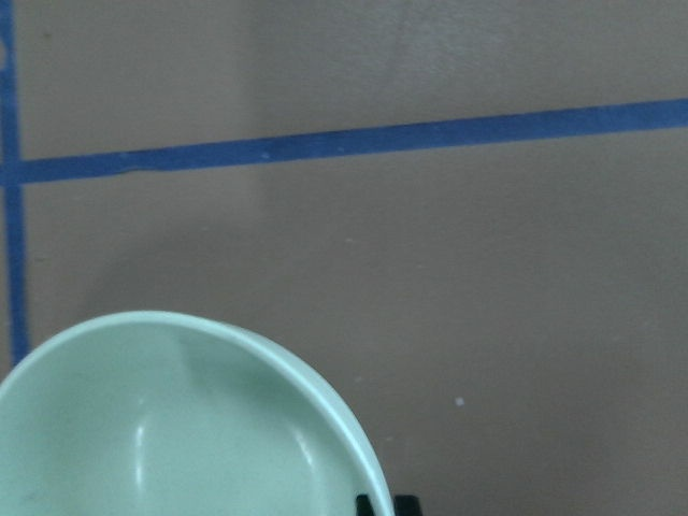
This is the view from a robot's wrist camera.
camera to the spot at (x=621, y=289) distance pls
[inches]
The spot at (x=621, y=289) sits about 7.0 inches away.
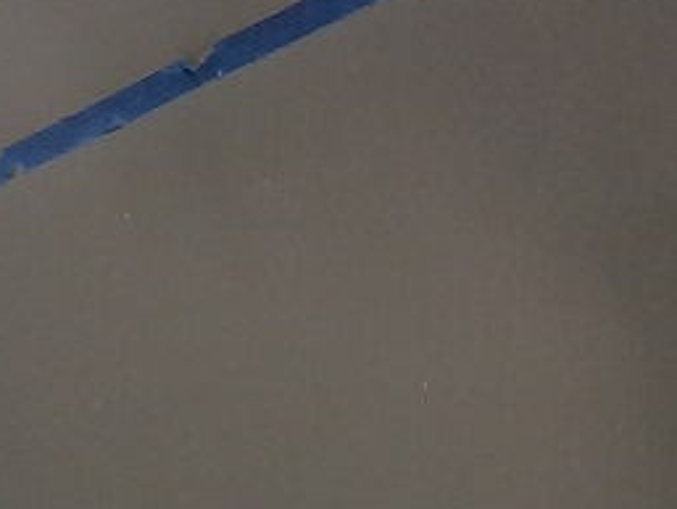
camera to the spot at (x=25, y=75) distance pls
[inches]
The spot at (x=25, y=75) sits about 14.8 inches away.
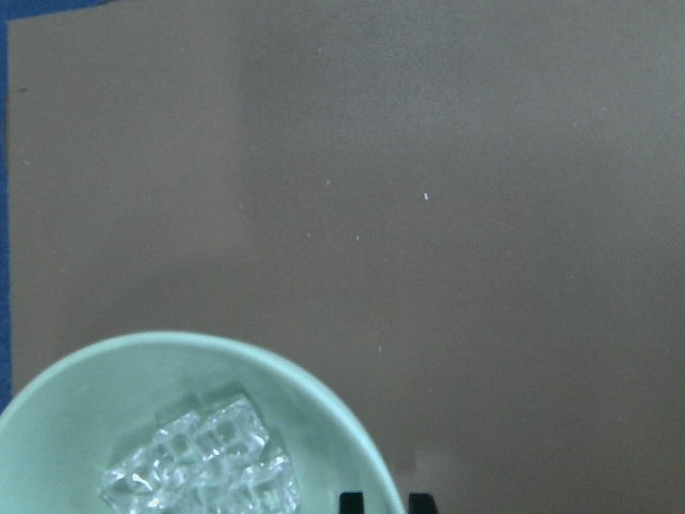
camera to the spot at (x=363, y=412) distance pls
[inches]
The spot at (x=363, y=412) sits about 7.5 inches away.
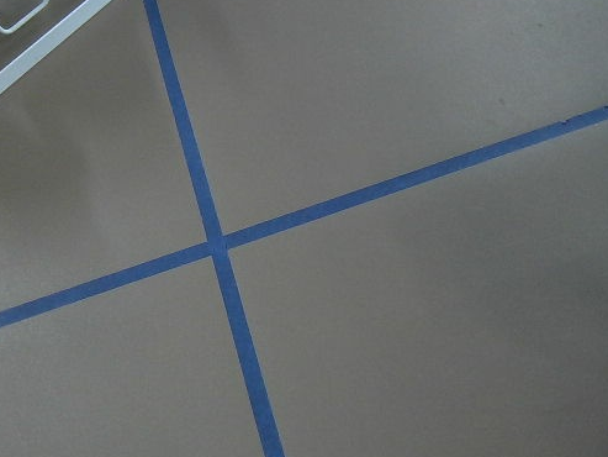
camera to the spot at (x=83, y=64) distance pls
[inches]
The spot at (x=83, y=64) sits about 16.7 inches away.
